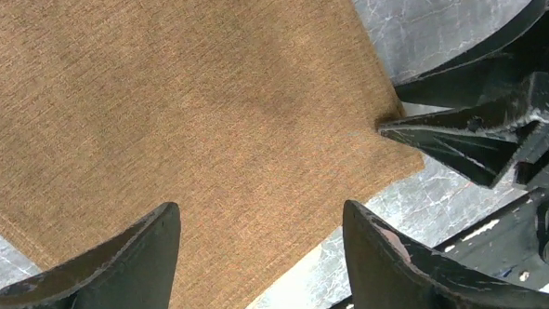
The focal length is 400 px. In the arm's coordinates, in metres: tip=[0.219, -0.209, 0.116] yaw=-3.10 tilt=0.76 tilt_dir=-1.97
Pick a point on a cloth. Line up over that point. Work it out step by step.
Cloth: at (147, 72)
Spot straight below the gripper: (194, 156)
Offset right in the image ≈ -0.025 m
Offset up in the image ≈ 0.051 m
Image right, in the arm's axes = (cos(yaw), sin(yaw)) = (cos(-3.10), sin(-3.10)) = (-0.999, -0.042)
Image up, in the arm's axes = (-sin(yaw), cos(yaw)) = (0.042, -0.999)
Move = offset right × image right + offset up × image up = -0.025 × (-0.999, -0.042) + 0.051 × (0.042, -0.999) = (0.027, -0.050) m
Target = tip + move = (0.219, -0.209) + (0.027, -0.050) = (0.246, -0.259) m
Distance to move = √(0.027² + (-0.050)²) = 0.057 m
Lined up already (within 0.02 m)? 0.057 ≥ 0.02, so no
